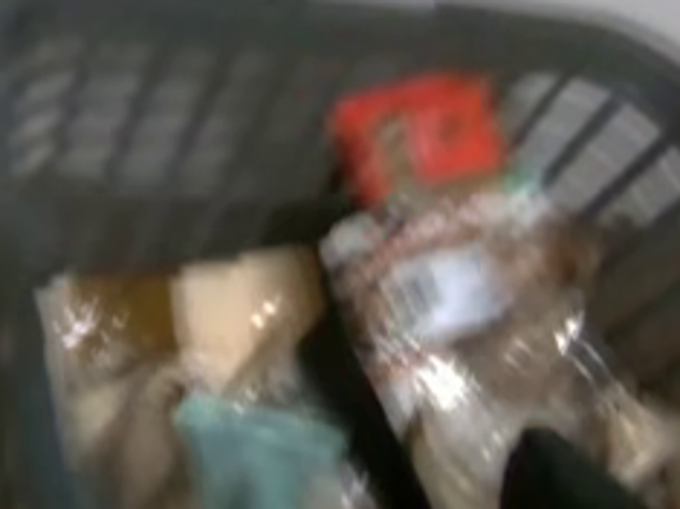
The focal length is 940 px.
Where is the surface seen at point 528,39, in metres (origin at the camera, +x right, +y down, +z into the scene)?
(0.102, -0.121, 0.554)

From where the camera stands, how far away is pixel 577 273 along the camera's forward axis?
0.507 m

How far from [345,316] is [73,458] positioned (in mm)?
248

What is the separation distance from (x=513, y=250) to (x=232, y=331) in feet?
0.519

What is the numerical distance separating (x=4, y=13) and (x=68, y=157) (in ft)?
0.398

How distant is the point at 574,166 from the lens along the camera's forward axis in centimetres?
61.4

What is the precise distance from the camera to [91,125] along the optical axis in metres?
0.458

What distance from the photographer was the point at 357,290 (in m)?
0.492

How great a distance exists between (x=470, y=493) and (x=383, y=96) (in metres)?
0.204

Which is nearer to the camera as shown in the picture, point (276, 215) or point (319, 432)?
point (319, 432)

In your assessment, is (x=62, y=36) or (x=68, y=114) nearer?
(x=62, y=36)

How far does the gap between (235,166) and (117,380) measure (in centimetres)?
13.5

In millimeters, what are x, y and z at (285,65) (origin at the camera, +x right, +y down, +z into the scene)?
(-28, -97, 482)

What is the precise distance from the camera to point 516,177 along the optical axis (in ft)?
1.742

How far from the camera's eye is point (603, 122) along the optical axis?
1.965ft

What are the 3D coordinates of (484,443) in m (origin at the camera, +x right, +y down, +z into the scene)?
(0.063, 0.087, 0.478)

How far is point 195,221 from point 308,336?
97 mm

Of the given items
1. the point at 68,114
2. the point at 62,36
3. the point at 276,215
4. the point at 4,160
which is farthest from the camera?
the point at 276,215

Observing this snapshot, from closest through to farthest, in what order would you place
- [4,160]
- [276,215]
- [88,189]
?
[4,160] → [88,189] → [276,215]

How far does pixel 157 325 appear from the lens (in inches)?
21.04

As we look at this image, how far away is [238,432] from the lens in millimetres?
497

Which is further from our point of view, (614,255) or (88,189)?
(614,255)

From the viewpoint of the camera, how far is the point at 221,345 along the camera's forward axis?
53.8cm
